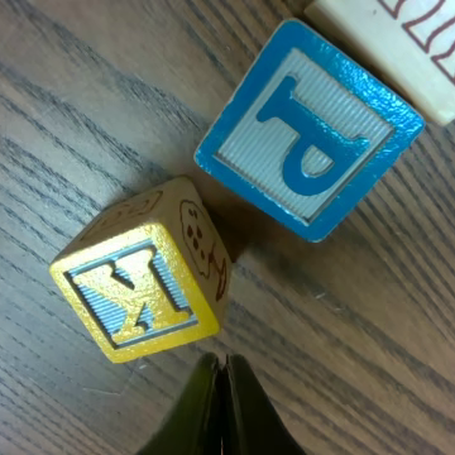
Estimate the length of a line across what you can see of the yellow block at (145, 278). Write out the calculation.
Actual span ≈ 3.8 cm
Endpoints: (77, 313), (220, 241)
Apparent span = √((220 - 77)² + (313 - 241)²) = 160 px
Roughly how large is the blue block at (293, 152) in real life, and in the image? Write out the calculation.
Actual span ≈ 2.9 cm
Endpoints: (255, 203), (360, 66)
Apparent span = √((360 - 255)² + (203 - 66)²) = 173 px
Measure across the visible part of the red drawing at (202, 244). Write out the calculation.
Actual span ≈ 2.5 cm
Endpoints: (183, 200), (224, 294)
Apparent span = √((224 - 183)² + (294 - 200)²) = 103 px
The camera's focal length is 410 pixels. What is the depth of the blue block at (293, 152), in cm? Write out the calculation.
Distance = focal length · actual span / apparent span = 410 · 2.9 / 173 = 6.9 cm
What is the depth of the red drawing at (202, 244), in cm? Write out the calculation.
Distance = focal length · actual span / apparent span = 410 · 2.5 / 103 = 10.0 cm
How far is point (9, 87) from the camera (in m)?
0.104
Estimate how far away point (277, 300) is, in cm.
12.1
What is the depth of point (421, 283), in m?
0.114
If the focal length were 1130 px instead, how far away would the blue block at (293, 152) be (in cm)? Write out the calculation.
Distance = focal length · actual span / apparent span = 1130 · 2.9 / 173 = 18.9 cm
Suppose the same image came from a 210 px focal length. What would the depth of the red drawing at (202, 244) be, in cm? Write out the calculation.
Distance = focal length · actual span / apparent span = 210 · 2.5 / 103 = 5.1 cm
